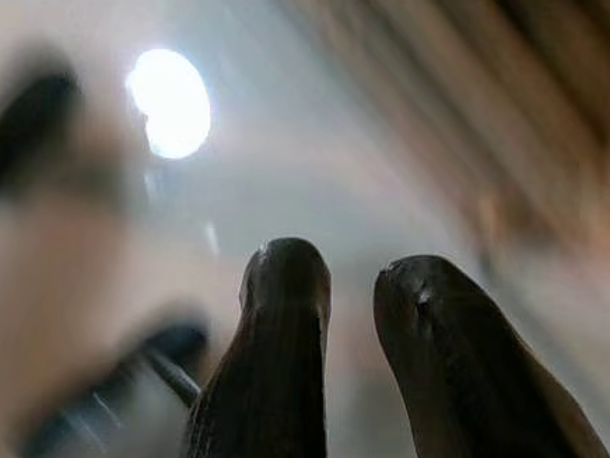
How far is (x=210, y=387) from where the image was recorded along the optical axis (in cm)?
6.9

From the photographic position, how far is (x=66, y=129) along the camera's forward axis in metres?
0.739

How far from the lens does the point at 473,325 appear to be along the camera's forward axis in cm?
7.2

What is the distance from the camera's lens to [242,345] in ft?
0.232

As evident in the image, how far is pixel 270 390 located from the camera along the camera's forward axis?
0.202ft

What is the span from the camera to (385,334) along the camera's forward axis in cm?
9.5

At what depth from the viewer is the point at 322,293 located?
84mm
